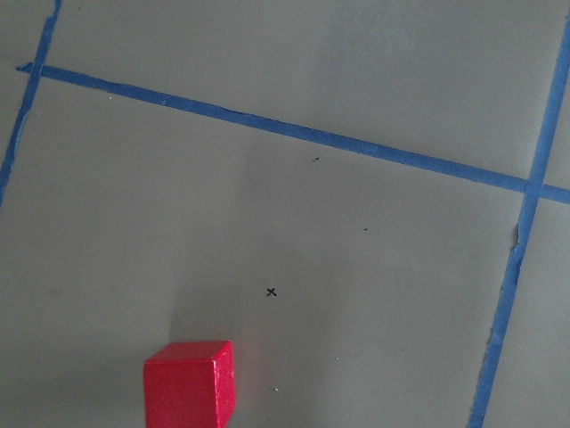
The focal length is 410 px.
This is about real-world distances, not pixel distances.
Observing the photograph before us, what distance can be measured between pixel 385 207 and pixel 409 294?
0.07m

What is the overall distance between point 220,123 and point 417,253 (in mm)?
180

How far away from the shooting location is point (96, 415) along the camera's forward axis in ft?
1.04

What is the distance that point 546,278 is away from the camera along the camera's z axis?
298 mm

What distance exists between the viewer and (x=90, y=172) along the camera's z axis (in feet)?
1.08

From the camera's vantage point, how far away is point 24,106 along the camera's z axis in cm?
33.7

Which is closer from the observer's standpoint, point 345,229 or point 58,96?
point 345,229

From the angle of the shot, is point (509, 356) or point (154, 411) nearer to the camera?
point (154, 411)

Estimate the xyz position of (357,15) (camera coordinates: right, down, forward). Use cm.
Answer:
(5.5, -15.3, 31.9)

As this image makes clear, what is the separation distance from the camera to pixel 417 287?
0.30 metres

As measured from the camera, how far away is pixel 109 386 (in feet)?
1.04

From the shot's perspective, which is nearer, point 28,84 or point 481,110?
point 481,110

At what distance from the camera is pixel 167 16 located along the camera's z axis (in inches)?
13.04

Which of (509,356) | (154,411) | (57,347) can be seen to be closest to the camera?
(154,411)

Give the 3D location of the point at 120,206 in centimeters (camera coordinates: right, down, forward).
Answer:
(-13.1, -0.5, 32.5)

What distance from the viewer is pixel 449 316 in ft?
0.99

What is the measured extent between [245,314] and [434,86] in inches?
8.83

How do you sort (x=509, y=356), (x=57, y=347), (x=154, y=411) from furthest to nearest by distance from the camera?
1. (x=57, y=347)
2. (x=509, y=356)
3. (x=154, y=411)

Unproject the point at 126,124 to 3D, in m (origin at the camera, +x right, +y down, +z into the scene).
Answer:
(-0.128, -0.070, 0.329)

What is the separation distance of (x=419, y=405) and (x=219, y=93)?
279mm

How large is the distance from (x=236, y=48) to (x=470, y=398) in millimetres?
316

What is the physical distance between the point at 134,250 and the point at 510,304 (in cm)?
28.6

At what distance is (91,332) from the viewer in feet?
1.05
